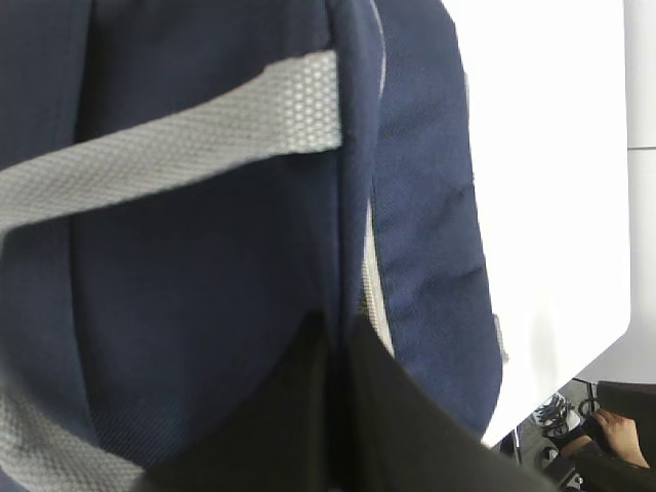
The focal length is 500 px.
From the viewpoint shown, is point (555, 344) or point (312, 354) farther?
point (555, 344)

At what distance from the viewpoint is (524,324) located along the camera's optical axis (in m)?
0.559

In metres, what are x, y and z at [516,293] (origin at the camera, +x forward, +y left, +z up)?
(0.544, -0.202, -0.069)

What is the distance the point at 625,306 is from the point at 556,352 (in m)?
0.194

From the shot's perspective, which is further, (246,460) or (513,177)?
(513,177)

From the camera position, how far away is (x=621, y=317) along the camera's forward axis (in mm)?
719

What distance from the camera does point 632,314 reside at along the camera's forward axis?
2.547ft

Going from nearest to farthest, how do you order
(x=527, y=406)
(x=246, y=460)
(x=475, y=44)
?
(x=246, y=460) → (x=475, y=44) → (x=527, y=406)

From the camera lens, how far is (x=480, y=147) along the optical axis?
19.10 inches

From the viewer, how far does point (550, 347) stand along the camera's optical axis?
59.8 centimetres

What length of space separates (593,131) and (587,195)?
0.257 feet

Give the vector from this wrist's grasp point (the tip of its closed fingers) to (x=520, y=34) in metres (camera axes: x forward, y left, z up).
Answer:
(0.395, -0.192, 0.229)

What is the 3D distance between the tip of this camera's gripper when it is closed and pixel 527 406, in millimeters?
534

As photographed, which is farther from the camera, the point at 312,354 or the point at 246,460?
the point at 312,354

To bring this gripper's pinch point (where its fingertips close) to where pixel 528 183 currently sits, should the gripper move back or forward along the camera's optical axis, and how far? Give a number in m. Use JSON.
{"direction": "forward", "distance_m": 0.423}

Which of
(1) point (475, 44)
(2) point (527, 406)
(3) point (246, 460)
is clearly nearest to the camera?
(3) point (246, 460)

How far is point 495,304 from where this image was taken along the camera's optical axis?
522mm

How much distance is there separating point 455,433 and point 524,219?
1.677ft

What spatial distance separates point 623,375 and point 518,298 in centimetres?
40.6

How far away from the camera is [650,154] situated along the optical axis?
0.715 metres

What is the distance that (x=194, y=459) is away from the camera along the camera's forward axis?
0.199 ft

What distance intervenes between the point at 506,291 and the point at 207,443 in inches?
20.10

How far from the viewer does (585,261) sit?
0.638m

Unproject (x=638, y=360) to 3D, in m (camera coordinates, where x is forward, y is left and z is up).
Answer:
(0.785, -0.478, -0.202)

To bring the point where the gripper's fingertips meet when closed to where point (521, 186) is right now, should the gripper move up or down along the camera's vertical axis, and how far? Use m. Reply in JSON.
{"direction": "up", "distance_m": 0.077}

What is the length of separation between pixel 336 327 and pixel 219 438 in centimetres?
4.5

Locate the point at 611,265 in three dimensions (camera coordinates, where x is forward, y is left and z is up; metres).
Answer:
(0.685, -0.382, -0.050)
